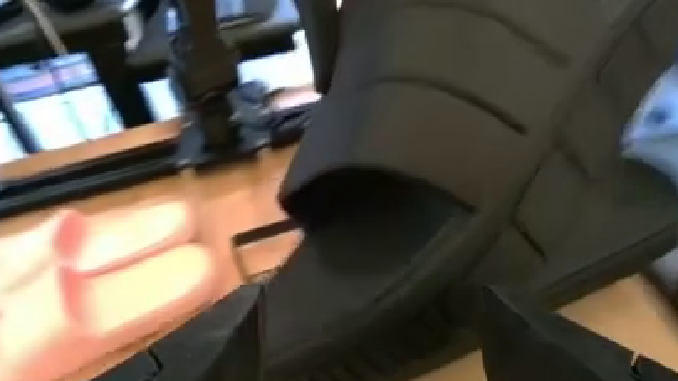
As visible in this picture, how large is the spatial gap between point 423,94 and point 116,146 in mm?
795

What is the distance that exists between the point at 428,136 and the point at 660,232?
215mm

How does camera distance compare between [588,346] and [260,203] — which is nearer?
[588,346]

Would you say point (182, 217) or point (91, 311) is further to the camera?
point (182, 217)

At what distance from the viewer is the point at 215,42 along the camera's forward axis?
0.646 metres

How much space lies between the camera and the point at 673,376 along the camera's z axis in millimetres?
68

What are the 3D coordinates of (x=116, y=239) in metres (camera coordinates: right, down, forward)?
(-0.257, 0.056, 0.616)

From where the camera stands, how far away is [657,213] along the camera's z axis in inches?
11.81

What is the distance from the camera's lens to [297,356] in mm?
150

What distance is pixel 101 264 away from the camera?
0.577 m

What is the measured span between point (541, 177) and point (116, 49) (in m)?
1.003

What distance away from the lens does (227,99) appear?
0.732 meters

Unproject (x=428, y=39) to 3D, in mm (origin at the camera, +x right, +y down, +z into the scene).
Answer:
(25, -42, 154)

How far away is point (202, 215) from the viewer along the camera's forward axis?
0.674 meters

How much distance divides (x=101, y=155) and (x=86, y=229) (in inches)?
8.23

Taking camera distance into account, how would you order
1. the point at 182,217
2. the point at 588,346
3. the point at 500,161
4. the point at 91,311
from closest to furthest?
the point at 588,346 < the point at 500,161 < the point at 91,311 < the point at 182,217

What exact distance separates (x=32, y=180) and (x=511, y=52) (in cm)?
80.6

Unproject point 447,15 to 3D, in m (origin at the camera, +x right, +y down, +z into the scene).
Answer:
(0.030, -0.049, 0.155)

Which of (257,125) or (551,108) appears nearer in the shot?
(551,108)

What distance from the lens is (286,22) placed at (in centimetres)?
99.8

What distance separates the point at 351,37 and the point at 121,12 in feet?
3.017

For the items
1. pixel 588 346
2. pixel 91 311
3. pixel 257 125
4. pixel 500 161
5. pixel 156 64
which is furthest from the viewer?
pixel 156 64

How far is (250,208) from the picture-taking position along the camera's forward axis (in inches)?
26.42
